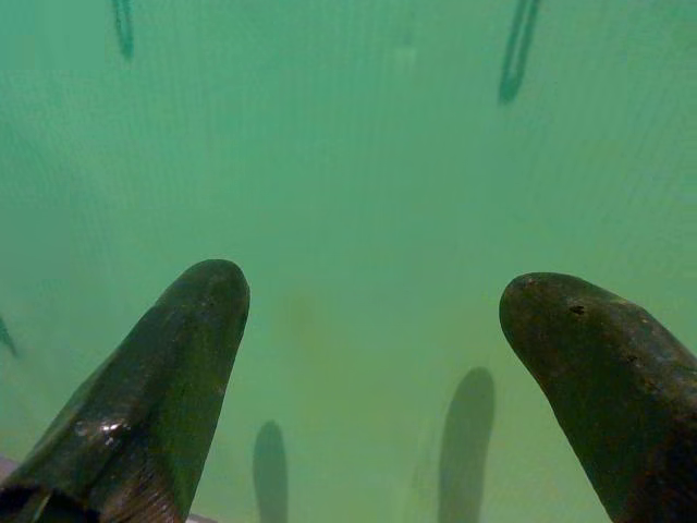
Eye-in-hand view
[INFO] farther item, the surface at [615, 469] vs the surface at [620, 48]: The surface at [620, 48].
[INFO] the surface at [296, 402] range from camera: 19.7 centimeters.
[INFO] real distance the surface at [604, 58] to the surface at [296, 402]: 16.8 centimeters.
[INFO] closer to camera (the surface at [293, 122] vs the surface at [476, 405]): The surface at [293, 122].
